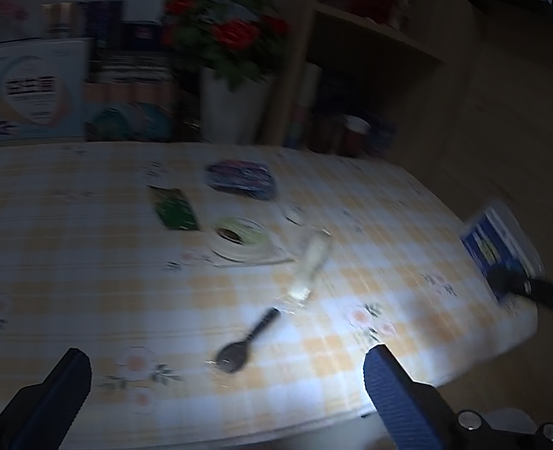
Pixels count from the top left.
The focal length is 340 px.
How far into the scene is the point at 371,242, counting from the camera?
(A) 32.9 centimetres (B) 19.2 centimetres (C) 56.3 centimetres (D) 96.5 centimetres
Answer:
(C) 56.3 centimetres
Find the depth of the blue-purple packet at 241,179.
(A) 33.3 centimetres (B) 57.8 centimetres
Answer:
(B) 57.8 centimetres
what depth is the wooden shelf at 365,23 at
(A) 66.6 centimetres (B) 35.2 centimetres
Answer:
(A) 66.6 centimetres
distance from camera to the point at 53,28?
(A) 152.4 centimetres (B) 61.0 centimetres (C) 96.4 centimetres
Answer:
(B) 61.0 centimetres
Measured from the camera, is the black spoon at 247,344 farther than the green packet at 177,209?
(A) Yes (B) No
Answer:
(B) No
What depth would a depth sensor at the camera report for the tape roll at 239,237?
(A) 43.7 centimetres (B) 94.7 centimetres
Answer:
(A) 43.7 centimetres
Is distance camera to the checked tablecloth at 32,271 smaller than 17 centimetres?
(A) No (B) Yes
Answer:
(A) No
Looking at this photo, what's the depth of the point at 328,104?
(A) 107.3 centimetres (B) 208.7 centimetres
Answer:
(A) 107.3 centimetres
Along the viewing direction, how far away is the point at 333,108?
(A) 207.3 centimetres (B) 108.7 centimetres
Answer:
(B) 108.7 centimetres
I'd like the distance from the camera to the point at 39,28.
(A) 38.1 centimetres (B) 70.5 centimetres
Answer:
(B) 70.5 centimetres
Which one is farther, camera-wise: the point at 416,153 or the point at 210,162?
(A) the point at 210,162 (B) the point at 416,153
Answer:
(B) the point at 416,153
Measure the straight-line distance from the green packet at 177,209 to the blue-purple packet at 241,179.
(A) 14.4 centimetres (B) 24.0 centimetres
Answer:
(A) 14.4 centimetres
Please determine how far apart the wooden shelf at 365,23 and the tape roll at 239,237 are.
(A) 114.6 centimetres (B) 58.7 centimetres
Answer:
(B) 58.7 centimetres
